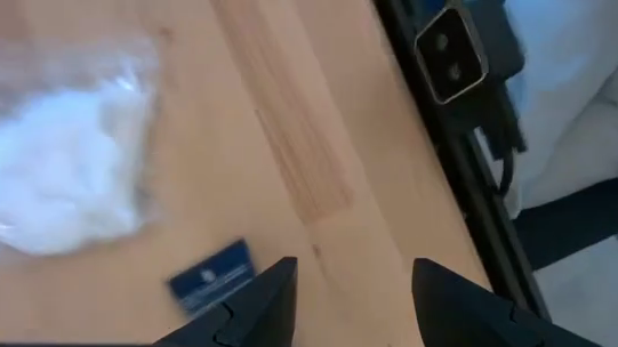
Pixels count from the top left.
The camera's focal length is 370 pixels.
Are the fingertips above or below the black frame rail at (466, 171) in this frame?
Below.
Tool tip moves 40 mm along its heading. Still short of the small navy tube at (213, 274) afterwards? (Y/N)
Y.
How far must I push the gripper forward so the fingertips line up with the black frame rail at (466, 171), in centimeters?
Approximately 12.2 cm.
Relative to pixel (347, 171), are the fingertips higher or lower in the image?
Lower.
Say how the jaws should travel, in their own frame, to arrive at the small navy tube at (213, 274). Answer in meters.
0.067 m to the left / 0.044 m down / 0.075 m forward.
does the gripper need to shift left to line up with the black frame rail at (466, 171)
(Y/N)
N.
